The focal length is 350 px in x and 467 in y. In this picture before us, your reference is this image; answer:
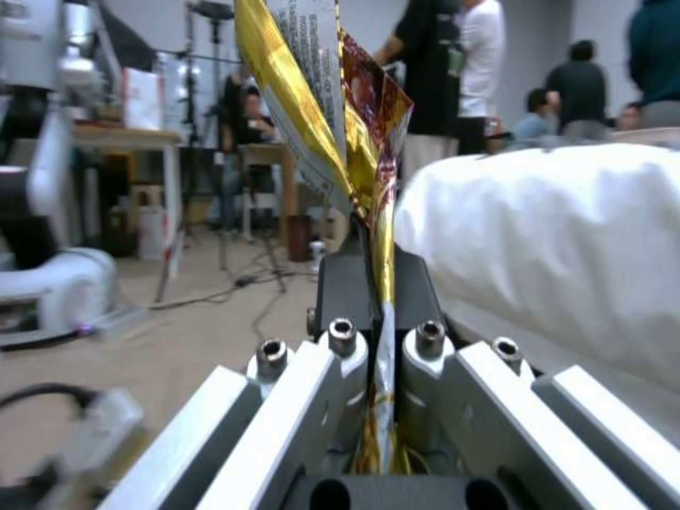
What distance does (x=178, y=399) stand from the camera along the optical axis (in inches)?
40.29

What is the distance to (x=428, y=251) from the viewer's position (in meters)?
0.60

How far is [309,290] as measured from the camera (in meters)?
1.94

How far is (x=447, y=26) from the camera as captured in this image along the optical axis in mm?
1592

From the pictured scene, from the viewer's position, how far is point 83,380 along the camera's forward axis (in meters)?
1.11

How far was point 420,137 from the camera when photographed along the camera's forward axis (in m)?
1.69

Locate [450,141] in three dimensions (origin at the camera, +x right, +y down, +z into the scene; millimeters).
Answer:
(538, -422, 1700)

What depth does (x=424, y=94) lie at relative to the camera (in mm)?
1647

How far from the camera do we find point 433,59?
1.61 metres

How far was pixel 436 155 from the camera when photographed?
67.35 inches
